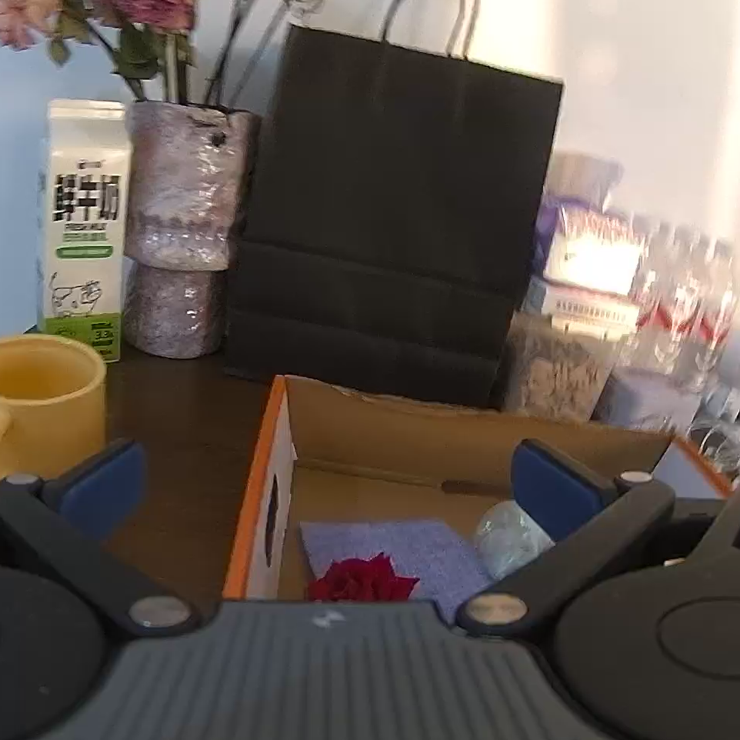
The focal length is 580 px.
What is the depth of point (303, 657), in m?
0.05
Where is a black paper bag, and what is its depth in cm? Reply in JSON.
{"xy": [382, 263], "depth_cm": 51.7}
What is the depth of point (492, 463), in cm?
41.4
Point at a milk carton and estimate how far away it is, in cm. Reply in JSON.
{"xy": [84, 176], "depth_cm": 44.7}
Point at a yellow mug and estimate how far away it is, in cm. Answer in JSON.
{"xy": [54, 408], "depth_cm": 29.7}
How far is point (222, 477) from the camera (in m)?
0.39
